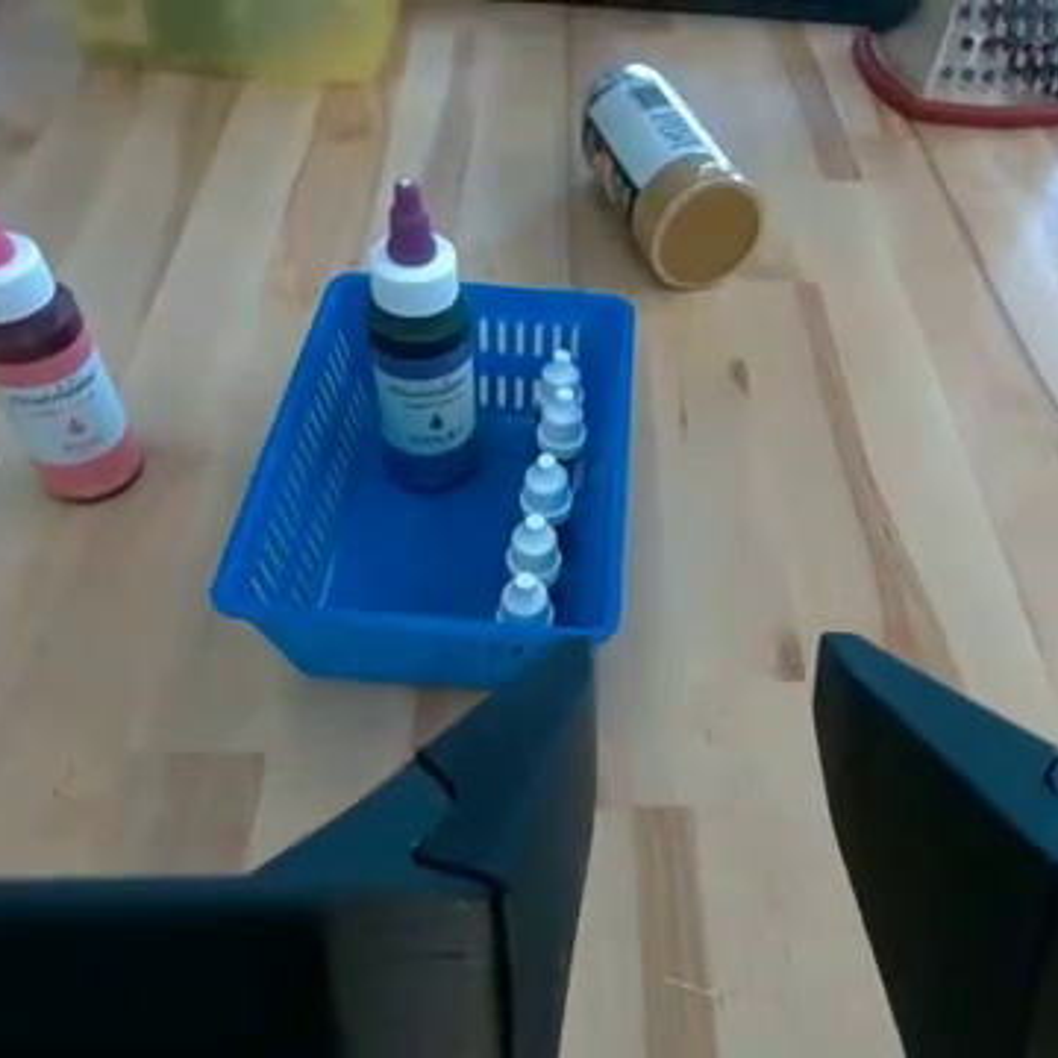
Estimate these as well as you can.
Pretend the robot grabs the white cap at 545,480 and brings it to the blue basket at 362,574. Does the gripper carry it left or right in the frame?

left

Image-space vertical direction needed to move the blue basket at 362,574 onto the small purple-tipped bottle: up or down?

up

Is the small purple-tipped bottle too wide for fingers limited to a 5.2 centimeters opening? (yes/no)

no

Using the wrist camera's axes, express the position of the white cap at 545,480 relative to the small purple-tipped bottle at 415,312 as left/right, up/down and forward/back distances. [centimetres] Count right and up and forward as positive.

(+3.9, -5.2, +1.6)

